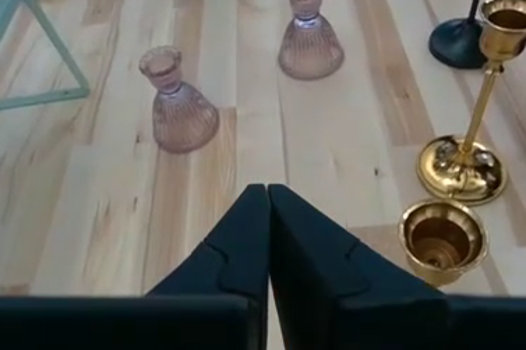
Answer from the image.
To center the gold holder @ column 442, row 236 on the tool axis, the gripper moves 8.2 centimetres to the right and 5.4 centimetres down.
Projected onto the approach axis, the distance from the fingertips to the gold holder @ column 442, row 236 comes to 7.0 centimetres.
